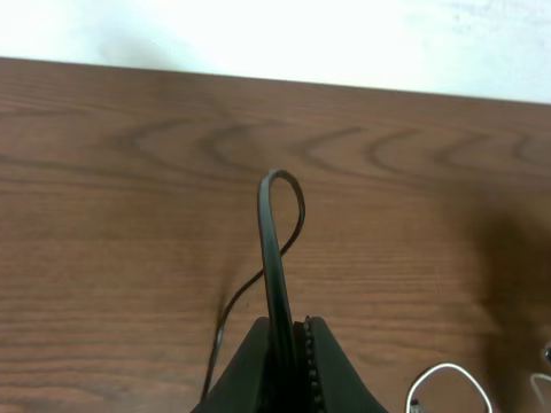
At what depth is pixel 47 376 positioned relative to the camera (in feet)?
1.050

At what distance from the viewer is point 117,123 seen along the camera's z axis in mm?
416

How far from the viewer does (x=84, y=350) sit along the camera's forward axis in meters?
0.333

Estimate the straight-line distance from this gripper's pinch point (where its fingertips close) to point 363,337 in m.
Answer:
0.323

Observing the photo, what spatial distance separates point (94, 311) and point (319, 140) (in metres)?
0.307

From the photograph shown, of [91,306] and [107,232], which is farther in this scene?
[107,232]

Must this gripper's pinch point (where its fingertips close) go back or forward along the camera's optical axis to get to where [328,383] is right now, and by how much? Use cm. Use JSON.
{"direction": "back", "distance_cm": 3.2}

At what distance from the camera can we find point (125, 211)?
38.4 cm

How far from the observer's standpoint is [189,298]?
366 millimetres

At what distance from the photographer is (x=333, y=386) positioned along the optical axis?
0.062 metres

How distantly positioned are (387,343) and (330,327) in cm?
6.5

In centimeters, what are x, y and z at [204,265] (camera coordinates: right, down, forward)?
(-7.1, 6.0, 38.0)

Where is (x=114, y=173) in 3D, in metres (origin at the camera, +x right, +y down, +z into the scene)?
(-0.168, -0.034, 0.395)

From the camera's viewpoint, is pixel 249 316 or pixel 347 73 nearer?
pixel 249 316

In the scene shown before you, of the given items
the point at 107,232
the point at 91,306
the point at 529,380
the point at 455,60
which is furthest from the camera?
the point at 455,60

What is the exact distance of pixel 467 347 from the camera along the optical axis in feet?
1.335

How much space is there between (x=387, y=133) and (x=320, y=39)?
151 mm

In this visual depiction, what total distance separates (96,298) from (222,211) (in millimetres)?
145

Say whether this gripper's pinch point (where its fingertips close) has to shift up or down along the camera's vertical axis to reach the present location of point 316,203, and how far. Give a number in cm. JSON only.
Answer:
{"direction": "up", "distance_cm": 3.7}

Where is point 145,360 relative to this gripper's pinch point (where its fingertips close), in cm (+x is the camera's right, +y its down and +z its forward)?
(-12.0, 10.5, 24.4)

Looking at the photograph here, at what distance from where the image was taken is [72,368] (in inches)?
12.84

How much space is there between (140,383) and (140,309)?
0.212ft

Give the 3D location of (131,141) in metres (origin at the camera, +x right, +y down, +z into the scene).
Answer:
(-0.157, -0.071, 0.412)

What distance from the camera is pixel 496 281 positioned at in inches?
17.54

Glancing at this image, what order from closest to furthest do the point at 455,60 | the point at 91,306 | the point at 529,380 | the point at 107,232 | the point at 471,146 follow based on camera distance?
the point at 91,306 → the point at 107,232 → the point at 529,380 → the point at 455,60 → the point at 471,146

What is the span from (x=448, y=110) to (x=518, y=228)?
191 mm
